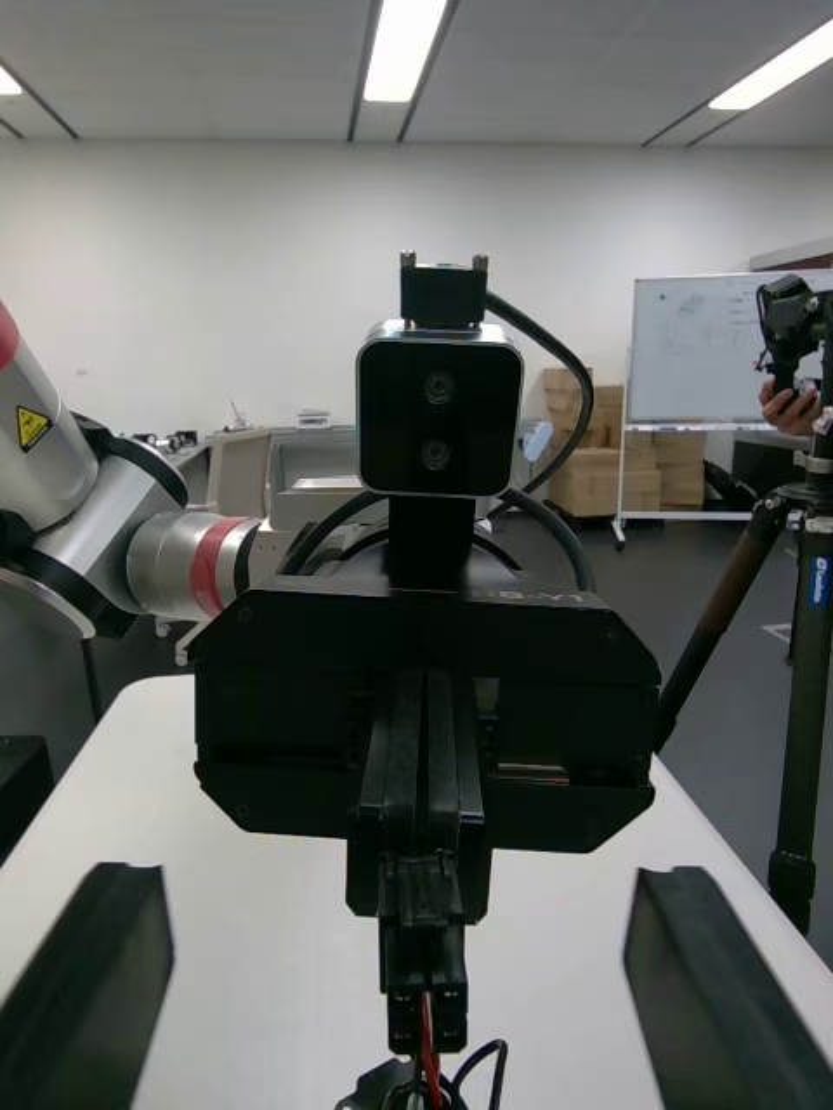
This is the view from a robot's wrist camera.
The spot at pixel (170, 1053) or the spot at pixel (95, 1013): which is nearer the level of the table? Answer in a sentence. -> The one that's lower is the spot at pixel (170, 1053).
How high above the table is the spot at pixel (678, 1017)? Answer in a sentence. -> Relative to the table, the height of the spot at pixel (678, 1017) is 38.5 cm.
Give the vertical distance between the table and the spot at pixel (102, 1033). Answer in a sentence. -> Measured up from the table, the spot at pixel (102, 1033) is at 39.0 cm.
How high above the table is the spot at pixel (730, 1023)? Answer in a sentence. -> Relative to the table, the height of the spot at pixel (730, 1023) is 39.2 cm.
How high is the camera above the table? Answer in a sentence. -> The lens's height over the table is 46.6 cm.
